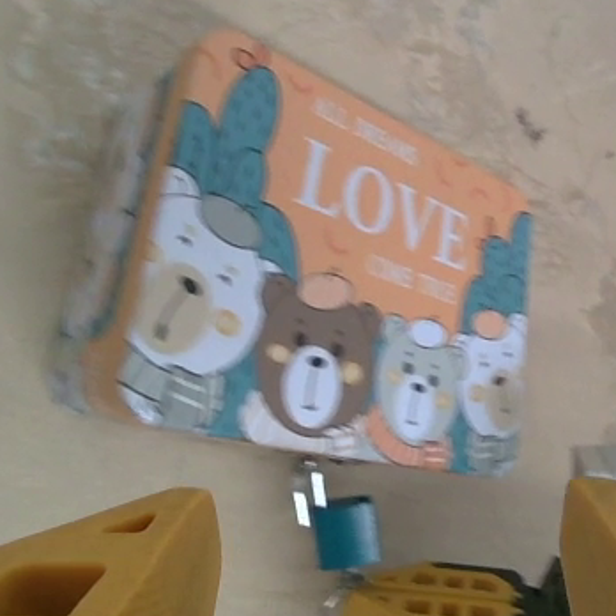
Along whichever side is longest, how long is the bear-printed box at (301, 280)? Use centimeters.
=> 18.1 cm.
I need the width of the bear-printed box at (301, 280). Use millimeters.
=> 128 mm.
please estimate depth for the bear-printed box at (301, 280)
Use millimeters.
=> 230 mm.
